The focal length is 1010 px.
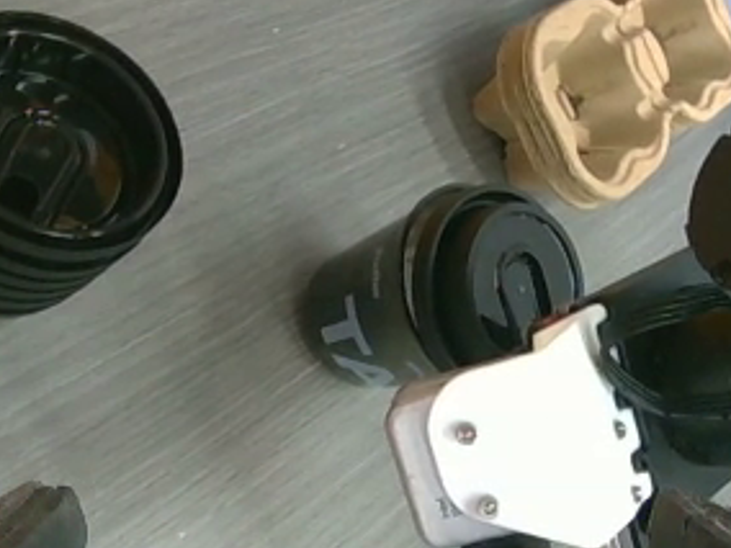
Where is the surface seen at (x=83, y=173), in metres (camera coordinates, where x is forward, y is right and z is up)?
(0.355, -0.097, 0.034)

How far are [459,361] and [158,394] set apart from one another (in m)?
0.130

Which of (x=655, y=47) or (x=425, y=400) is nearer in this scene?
(x=425, y=400)

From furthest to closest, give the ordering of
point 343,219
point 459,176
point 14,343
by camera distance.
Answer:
1. point 459,176
2. point 343,219
3. point 14,343

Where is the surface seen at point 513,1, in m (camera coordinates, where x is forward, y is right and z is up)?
(0.632, 0.090, 0.164)

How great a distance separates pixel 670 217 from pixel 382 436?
0.303m

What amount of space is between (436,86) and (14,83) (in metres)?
0.276

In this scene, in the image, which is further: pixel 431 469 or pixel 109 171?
pixel 109 171

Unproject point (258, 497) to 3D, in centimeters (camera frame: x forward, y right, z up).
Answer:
(44.9, -4.8, -10.1)

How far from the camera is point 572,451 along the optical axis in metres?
0.259

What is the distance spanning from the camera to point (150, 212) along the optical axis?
352mm

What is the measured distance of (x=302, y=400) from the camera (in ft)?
1.560

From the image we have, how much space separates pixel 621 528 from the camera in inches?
11.12

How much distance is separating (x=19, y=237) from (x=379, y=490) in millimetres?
232

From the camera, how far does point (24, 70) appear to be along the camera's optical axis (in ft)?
1.166

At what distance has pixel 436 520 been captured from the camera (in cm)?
25.5

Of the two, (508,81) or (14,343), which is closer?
(14,343)

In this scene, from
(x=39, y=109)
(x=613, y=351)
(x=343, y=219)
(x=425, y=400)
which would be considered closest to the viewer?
(x=425, y=400)

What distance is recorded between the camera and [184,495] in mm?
427

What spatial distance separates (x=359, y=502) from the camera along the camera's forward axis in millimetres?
483

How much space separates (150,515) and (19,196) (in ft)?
0.491

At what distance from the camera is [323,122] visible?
51.8cm

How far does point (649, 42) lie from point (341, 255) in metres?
0.257
